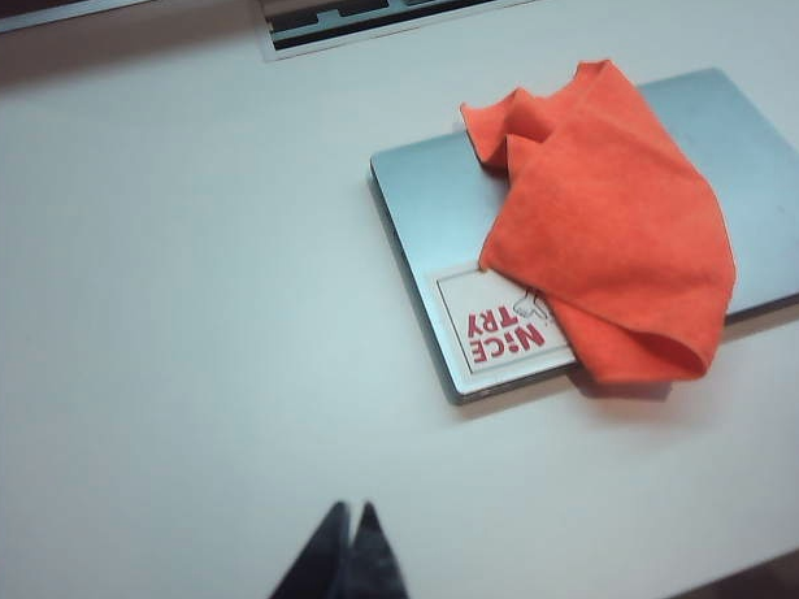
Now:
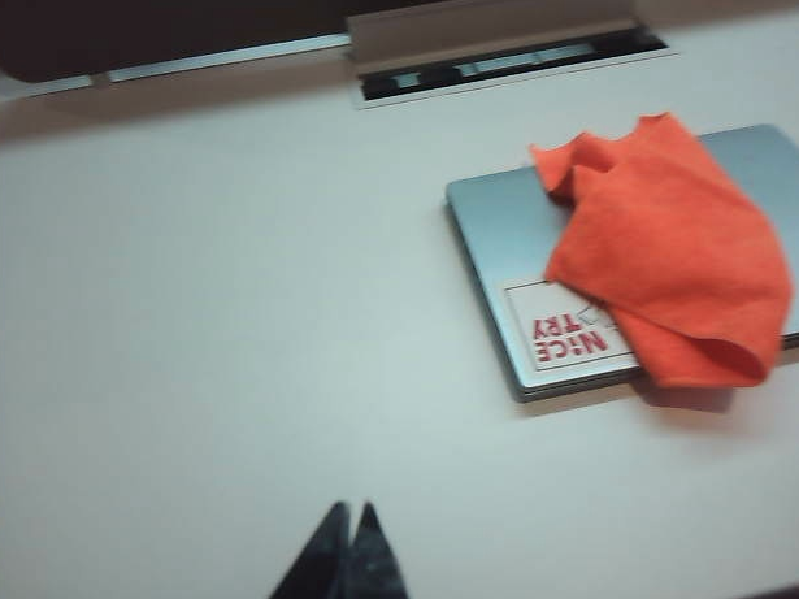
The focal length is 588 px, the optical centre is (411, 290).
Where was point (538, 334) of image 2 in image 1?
[473, 331]
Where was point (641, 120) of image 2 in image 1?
[580, 68]
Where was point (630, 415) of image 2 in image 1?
[570, 410]
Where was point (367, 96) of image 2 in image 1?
[276, 45]
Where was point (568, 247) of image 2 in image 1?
[502, 232]
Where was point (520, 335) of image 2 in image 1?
[454, 334]
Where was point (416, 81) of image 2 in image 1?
[336, 20]
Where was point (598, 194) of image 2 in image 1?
[533, 169]
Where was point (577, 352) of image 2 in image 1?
[514, 350]
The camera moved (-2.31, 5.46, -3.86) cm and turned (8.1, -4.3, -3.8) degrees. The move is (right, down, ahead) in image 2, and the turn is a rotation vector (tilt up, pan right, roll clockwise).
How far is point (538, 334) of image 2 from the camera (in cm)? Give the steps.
Match in image 1: (473, 331)
Lens distortion: small
With the camera's turn undone = (473, 331) rotated by (-8.1, 4.3, 3.8) degrees = (514, 423)
Disparity in y = 423 − 334 = 89 px
Pixels from centre = 423 − 290 = 133 px
Depth = (focal length × move down − pixels from centre × move ahead) / disparity = (588 × 5.46 − 133 × (-3.86)) / 89 = (3210.48 − (-513.38)) / 89 = 3723.86 / 89 = 41.8 cm
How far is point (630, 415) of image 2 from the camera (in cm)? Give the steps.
Match in image 1: (570, 410)
Lens distortion: small
With the camera's turn undone = (570, 410) rotated by (-8.1, 4.3, 3.8) degrees = (615, 517)
Disparity in y = 517 − 415 = 102 px
Pixels from centre = 517 − 290 = 227 px
Depth = (focal length × move down − pixels from centre × move ahead) / disparity = (588 × 5.46 − 227 × (-3.86)) / 102 = (3210.48 − (-876.22)) / 102 = 4086.7 / 102 = 40.1 cm
